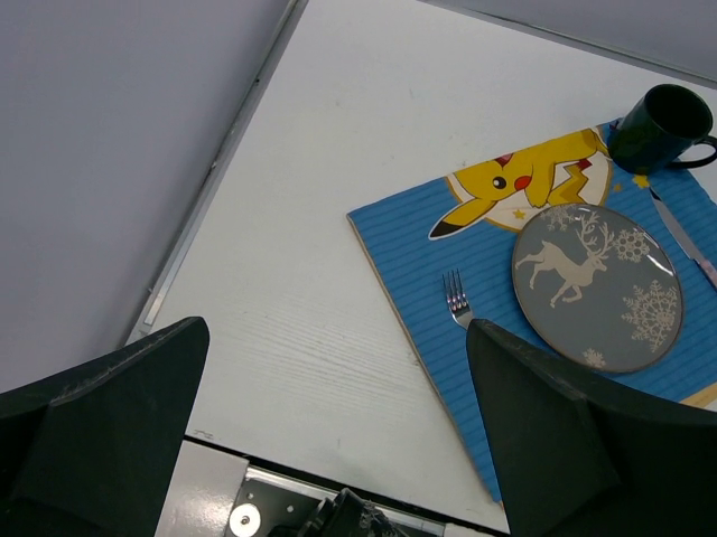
Mirror this picture across its horizontal midline: is the pale reindeer now left or right of centre?
A. left B. right
=> B
Relative to the pale reindeer, is steering to the left a move away from or toward it?
A. away from B. toward
=> A
If you guide a person facing the camera toward the plate near [598, 291] by clock directions, with 12 straight ahead, is it closer to 3 o'clock or 9 o'clock?
A. 9 o'clock B. 3 o'clock
=> A
